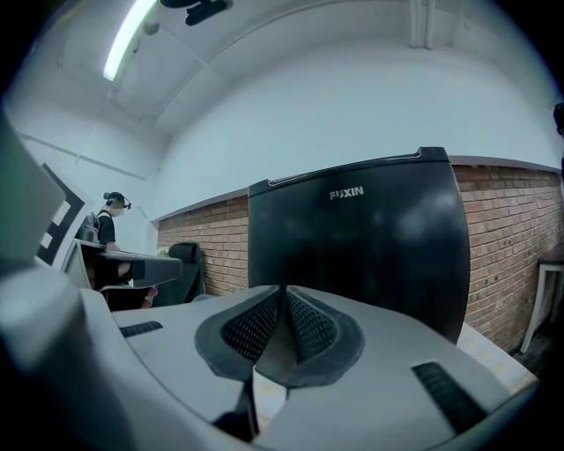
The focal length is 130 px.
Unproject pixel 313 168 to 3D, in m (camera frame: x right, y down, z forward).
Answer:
(0.148, -0.256, 0.613)

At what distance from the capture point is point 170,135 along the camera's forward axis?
1.998 m

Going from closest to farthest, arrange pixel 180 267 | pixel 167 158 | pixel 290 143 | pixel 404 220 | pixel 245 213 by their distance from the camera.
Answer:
pixel 180 267
pixel 404 220
pixel 290 143
pixel 245 213
pixel 167 158

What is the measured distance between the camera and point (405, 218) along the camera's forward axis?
0.156 m

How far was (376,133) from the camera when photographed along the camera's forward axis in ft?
1.636

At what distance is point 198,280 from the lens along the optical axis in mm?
865

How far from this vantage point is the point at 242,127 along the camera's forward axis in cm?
91.9

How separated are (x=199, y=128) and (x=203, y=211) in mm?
1171

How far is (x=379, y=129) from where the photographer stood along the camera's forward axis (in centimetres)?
49.4

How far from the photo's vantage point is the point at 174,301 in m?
0.729

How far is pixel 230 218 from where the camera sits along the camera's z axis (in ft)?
3.220

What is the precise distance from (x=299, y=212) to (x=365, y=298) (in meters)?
0.177

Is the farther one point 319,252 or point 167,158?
point 167,158

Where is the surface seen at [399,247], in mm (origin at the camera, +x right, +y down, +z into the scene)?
(170, 37, 156)

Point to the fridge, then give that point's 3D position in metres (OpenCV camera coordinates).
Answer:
[352,246], at (0.107, 0.038, 0.188)

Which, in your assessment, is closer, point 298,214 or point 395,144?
point 298,214

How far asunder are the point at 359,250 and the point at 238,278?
871 millimetres

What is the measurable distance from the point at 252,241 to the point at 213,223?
945 millimetres
